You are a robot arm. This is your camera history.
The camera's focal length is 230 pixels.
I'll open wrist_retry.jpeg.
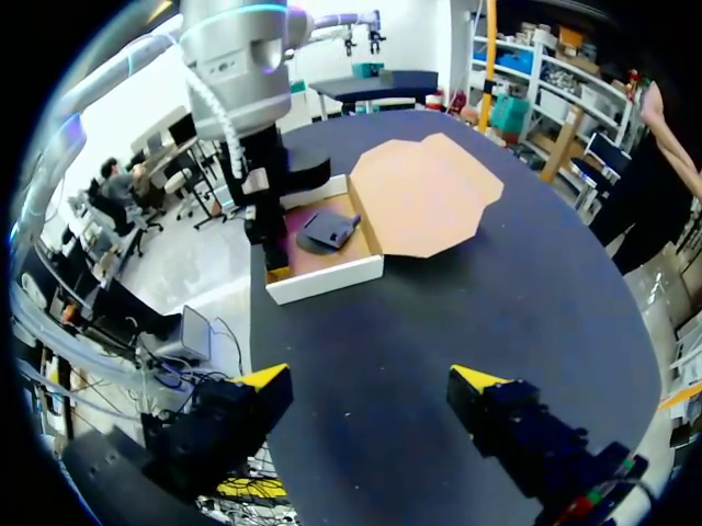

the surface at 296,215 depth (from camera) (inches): 14.9
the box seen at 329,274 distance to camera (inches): 10.5
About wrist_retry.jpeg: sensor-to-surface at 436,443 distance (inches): 7.3
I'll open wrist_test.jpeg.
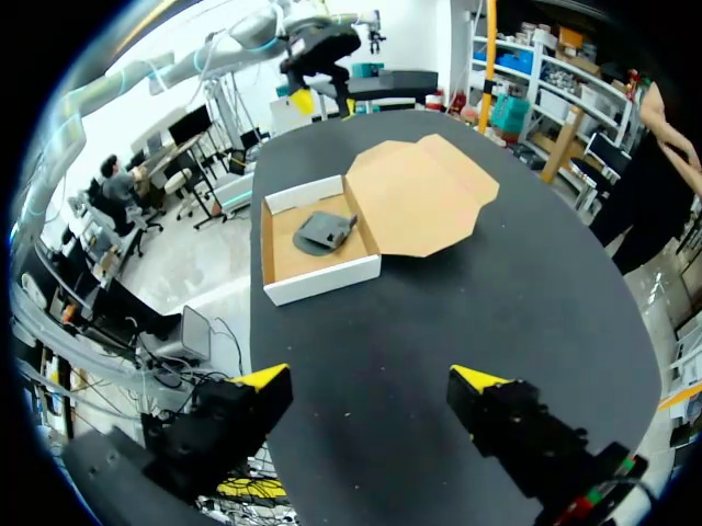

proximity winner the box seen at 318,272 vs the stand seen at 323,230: box
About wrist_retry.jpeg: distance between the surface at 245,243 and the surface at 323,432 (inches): 60.0
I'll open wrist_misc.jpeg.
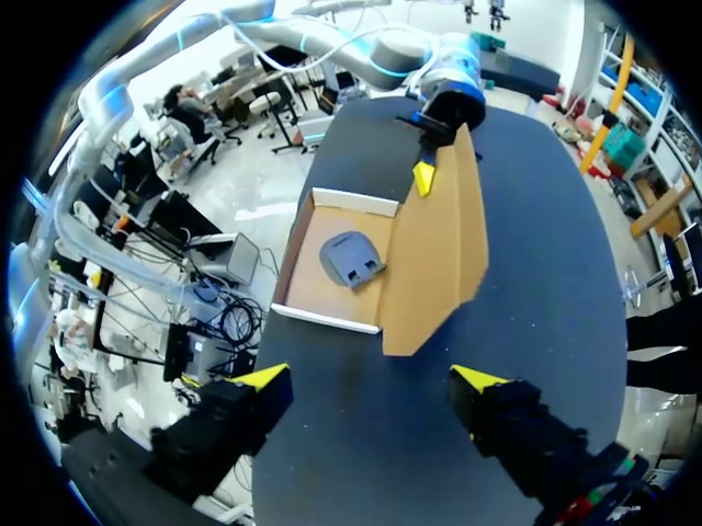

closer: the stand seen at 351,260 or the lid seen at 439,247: lid
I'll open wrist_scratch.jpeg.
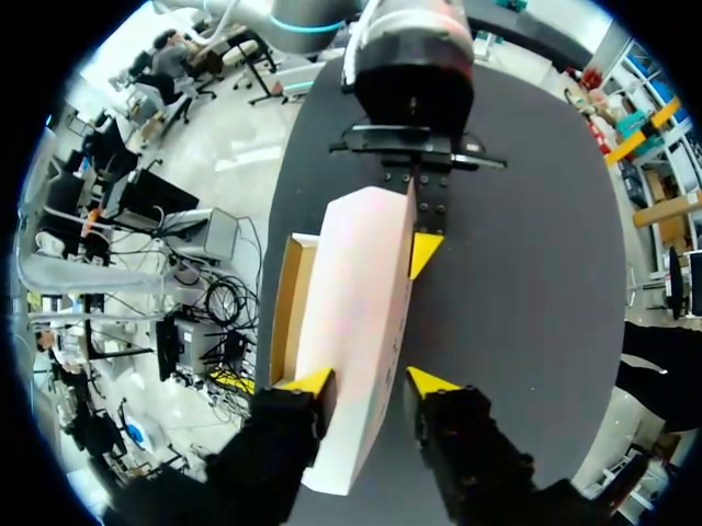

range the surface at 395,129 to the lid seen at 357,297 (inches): 4.8
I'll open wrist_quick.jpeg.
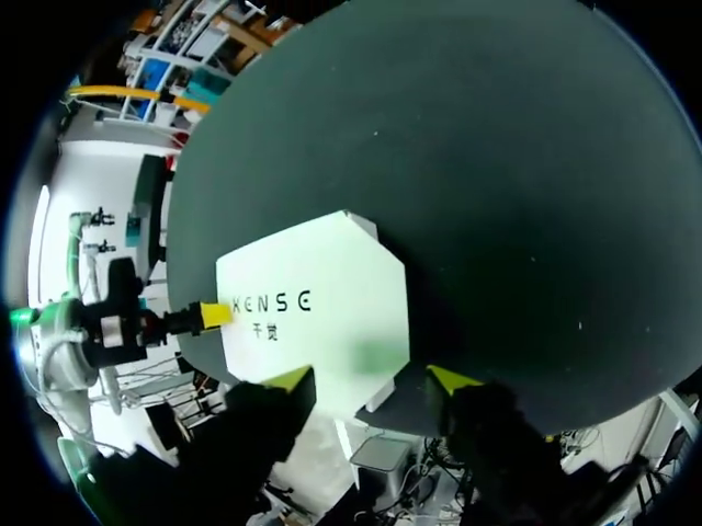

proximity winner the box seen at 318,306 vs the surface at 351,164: box seen at 318,306
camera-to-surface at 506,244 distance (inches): 5.4
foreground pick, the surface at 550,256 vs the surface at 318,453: surface at 550,256
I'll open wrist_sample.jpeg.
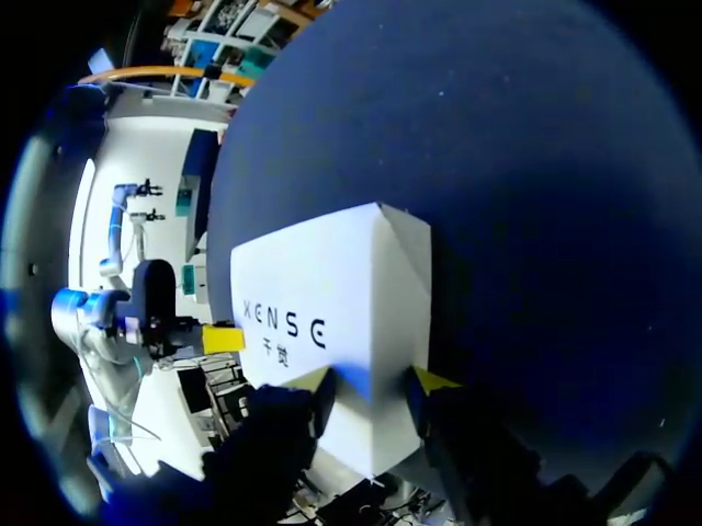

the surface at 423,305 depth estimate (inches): 4.3
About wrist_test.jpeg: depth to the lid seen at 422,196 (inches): 11.4
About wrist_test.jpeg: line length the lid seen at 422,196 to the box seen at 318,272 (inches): 6.7
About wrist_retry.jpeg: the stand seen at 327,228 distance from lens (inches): 13.2
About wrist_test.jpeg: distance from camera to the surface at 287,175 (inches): 18.6
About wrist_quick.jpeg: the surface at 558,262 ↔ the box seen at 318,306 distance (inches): 6.9
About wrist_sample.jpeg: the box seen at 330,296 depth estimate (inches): 4.2
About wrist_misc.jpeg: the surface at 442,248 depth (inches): 7.1
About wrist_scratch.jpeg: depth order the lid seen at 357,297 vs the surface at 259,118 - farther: surface at 259,118
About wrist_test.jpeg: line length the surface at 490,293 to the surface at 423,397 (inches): 6.4
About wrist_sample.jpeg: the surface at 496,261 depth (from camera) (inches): 3.7
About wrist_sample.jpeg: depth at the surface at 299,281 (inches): 4.9
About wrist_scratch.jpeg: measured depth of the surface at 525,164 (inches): 11.2
